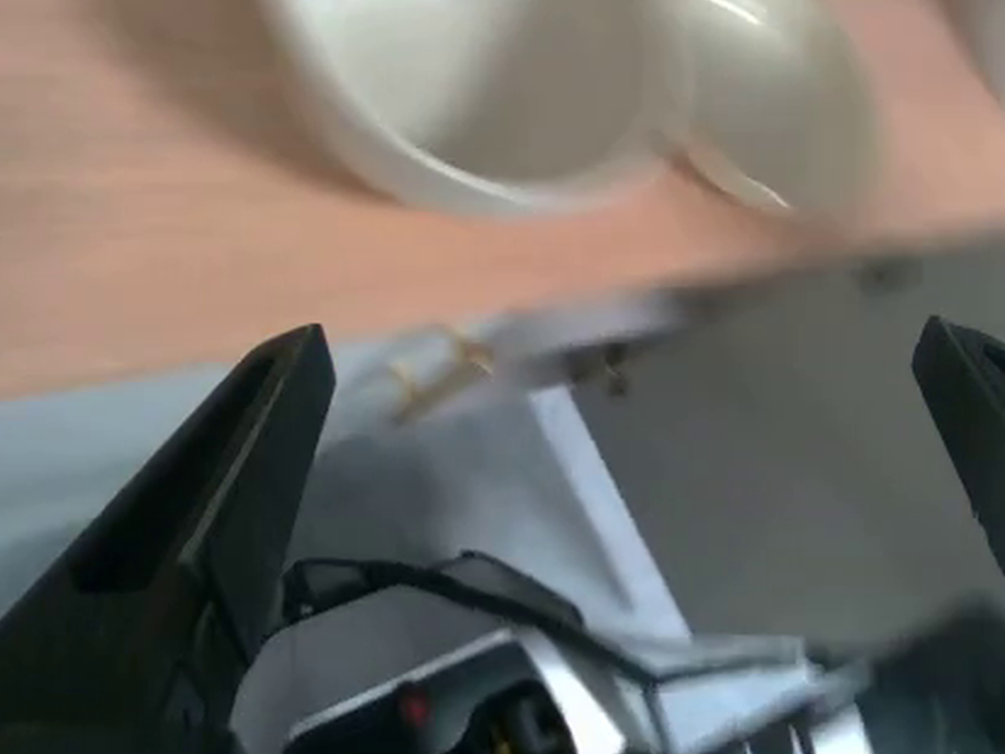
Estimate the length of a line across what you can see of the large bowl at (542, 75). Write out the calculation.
Physical size ≈ 13.1 cm
Edge pixels: (298, 75), (677, 75)
Size in pixels = 677 − 298 = 379 px
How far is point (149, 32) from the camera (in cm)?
25.6
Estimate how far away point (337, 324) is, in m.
0.256
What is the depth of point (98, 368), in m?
0.218
